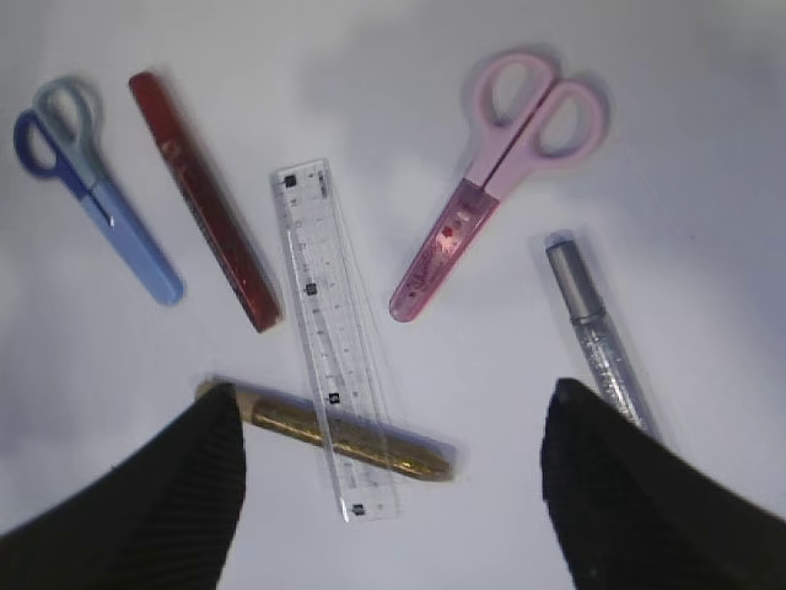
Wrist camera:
the scissors seen at column 511, row 154 left-right relation to gripper: right
gripper advance needed to reach the scissors seen at column 511, row 154 (cm): 13.7
tool-frame up/down offset to the scissors seen at column 511, row 154 (cm): up 1.6
